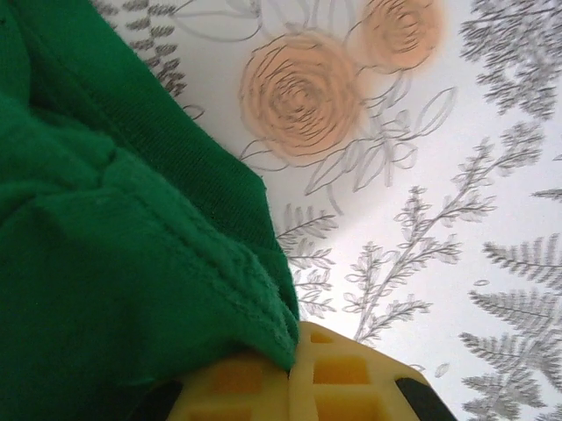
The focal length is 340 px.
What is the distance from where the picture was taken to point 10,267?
0.063 m

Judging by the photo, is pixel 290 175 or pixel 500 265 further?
pixel 500 265

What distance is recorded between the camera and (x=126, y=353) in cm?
6.8

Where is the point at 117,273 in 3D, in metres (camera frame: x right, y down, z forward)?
(-0.032, 0.012, 0.066)

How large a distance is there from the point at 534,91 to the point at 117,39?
0.475ft

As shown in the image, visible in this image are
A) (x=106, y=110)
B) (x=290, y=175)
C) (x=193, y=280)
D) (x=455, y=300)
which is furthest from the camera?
(x=455, y=300)

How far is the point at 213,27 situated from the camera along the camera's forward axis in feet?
0.332

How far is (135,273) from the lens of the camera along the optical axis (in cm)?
6.5

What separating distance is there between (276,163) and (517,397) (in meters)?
0.149

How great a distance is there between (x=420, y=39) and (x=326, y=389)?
0.112 meters

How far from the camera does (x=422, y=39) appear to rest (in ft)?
0.378

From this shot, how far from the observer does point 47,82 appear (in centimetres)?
9.0

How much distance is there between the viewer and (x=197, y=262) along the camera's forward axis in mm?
65

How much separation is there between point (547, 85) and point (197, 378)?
154 millimetres

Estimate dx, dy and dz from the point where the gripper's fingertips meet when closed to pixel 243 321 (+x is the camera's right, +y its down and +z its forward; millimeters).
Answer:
(-9, -14, -28)

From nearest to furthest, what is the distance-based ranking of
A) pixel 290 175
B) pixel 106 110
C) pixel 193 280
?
pixel 193 280, pixel 106 110, pixel 290 175

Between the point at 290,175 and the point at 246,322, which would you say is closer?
the point at 246,322

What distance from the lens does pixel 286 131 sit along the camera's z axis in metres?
0.111

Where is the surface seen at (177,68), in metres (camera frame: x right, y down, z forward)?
(-0.031, -0.042, 0.101)

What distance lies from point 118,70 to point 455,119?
0.111 metres

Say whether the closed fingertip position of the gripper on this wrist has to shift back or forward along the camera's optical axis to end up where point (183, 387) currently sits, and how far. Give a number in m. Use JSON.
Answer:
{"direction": "back", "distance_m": 0.032}

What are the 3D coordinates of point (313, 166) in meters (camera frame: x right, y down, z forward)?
(0.010, -0.015, 0.114)

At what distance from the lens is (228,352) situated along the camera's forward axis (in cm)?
7.3

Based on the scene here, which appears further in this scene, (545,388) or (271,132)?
(545,388)

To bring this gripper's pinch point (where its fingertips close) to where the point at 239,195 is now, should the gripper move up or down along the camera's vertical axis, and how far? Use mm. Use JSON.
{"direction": "up", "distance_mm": 40}

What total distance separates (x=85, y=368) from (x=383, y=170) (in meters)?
0.102

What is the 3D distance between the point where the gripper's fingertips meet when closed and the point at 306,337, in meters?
0.013
